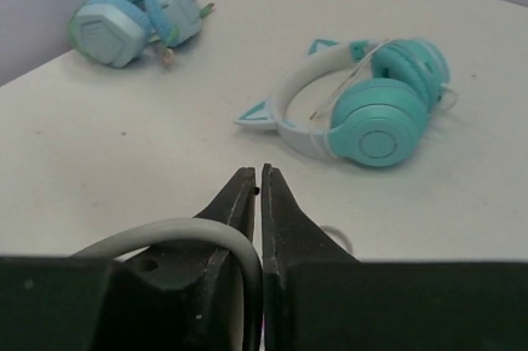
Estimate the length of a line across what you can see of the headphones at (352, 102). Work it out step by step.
Physical span ≈ 18.6 cm
Edges: (259, 102), (437, 102)
Apparent span = 437 - 259 = 178 px
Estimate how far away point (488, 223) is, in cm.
39.6
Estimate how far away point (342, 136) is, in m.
0.433
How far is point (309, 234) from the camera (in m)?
0.092
